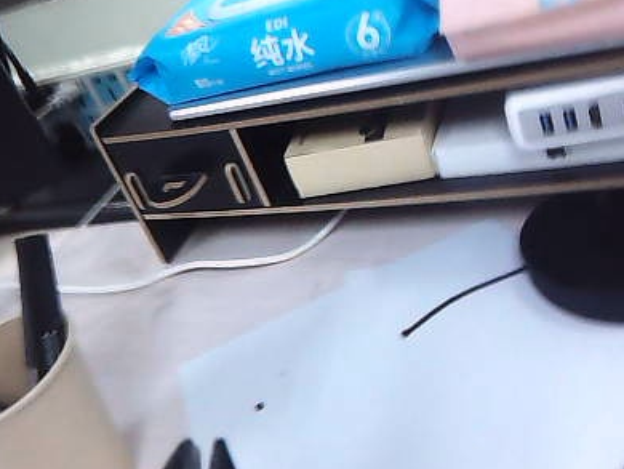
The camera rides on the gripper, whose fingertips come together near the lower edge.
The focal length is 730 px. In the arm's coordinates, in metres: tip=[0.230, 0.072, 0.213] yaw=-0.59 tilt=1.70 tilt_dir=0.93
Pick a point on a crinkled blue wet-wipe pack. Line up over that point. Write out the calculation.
Crinkled blue wet-wipe pack: at (348, 0)
Where the gripper would land: below the picture
Gap right in the picture ≈ 0.038 m
Gap up in the picture ≈ 0.318 m
Picture right, in the arm's axes = (cos(yaw), sin(yaw)) = (cos(-0.59), sin(-0.59)) = (0.831, -0.556)
Picture up, in the arm's axes = (-sin(yaw), cos(yaw)) = (0.556, 0.831)
Move = gap right × picture right + gap up × picture up = 0.038 × (0.831, -0.556) + 0.318 × (0.556, 0.831) = (0.208, 0.243) m
Target = tip + move = (0.230, 0.072) + (0.208, 0.243) = (0.438, 0.315) m
Length of the move = √(0.208² + 0.243²) = 0.320 m
Lined up already (within 0.02 m)? 0.320 ≥ 0.02, so no
